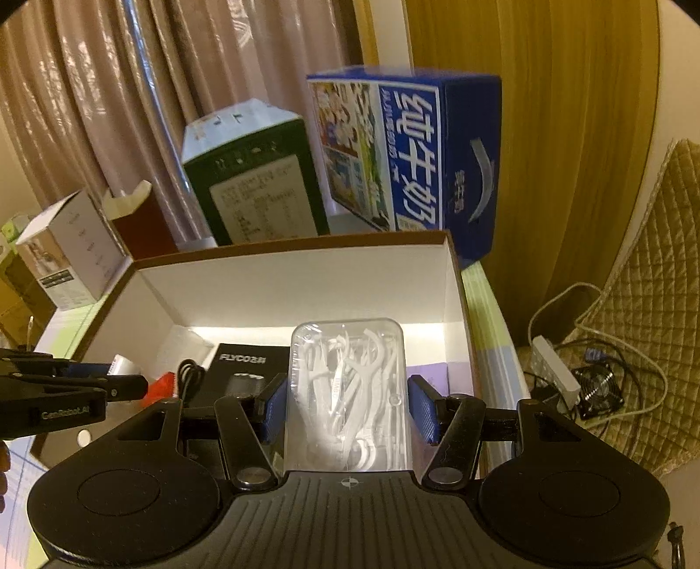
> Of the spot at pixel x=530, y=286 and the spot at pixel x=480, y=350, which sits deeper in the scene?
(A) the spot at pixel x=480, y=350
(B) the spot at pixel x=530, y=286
(B)
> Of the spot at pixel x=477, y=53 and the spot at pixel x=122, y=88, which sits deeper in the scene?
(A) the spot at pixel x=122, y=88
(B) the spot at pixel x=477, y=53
(A)
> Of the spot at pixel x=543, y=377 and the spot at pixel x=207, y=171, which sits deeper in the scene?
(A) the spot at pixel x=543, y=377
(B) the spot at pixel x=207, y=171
(A)
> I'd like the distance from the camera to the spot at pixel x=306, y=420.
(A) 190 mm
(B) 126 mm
(B)
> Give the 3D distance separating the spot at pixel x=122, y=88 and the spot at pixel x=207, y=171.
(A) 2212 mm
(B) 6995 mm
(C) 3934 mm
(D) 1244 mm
(D)
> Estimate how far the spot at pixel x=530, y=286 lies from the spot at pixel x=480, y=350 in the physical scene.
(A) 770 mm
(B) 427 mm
(B)
